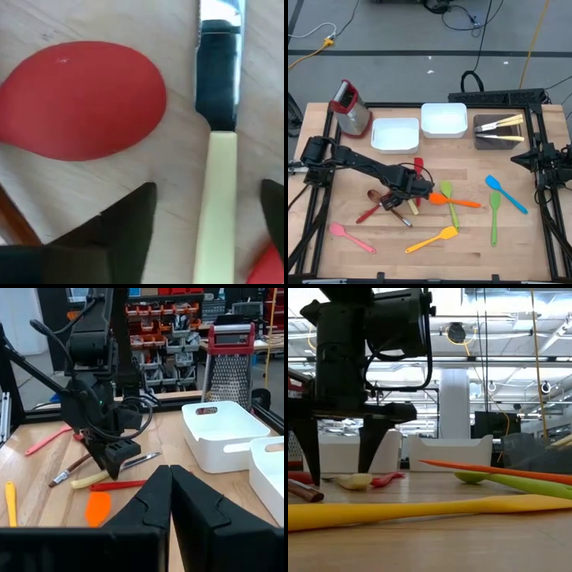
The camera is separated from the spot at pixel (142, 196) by 9 centimeters.
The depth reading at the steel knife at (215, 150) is 9 centimeters.
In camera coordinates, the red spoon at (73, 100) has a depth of 9 centimeters.
